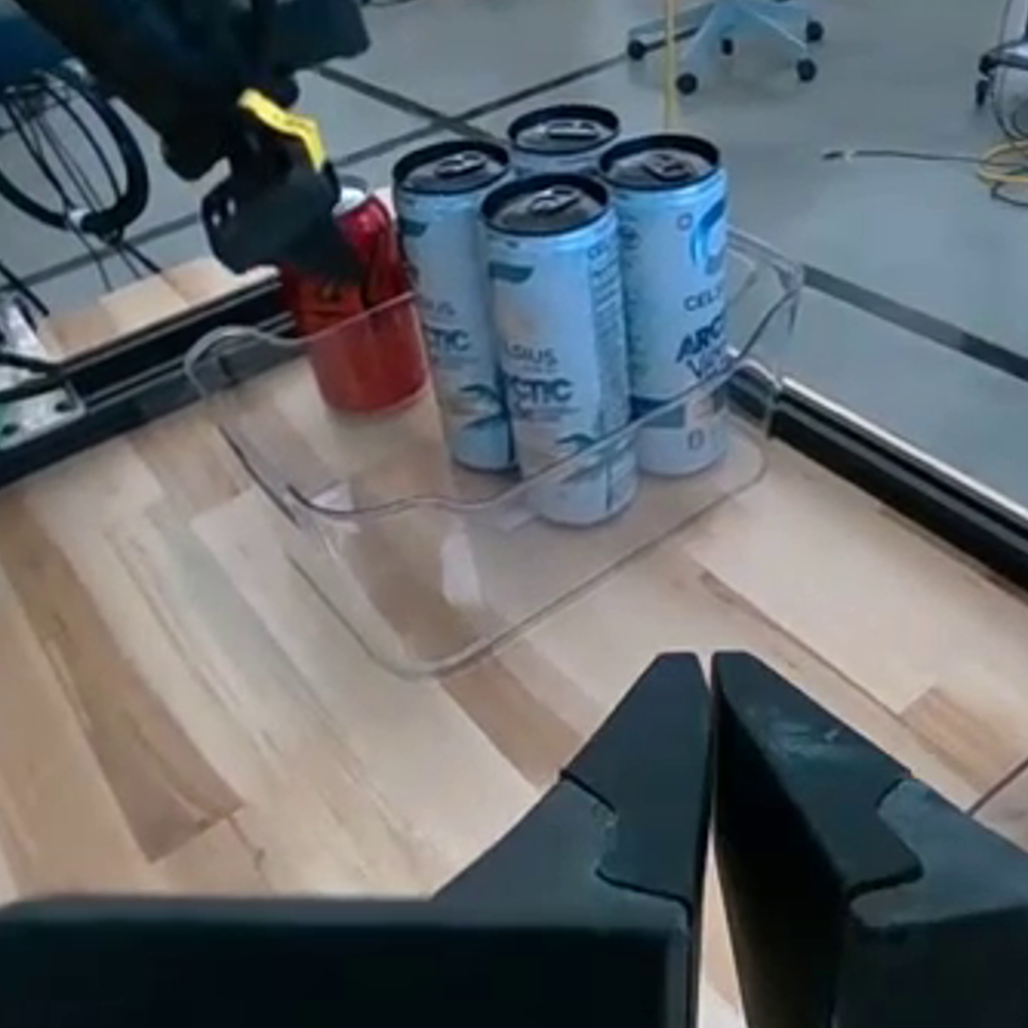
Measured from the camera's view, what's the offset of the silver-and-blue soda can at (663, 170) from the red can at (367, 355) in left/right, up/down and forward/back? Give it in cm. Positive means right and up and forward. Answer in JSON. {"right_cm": 15.7, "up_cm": 5.8, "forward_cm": -12.9}
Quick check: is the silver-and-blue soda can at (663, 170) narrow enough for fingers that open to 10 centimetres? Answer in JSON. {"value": true}
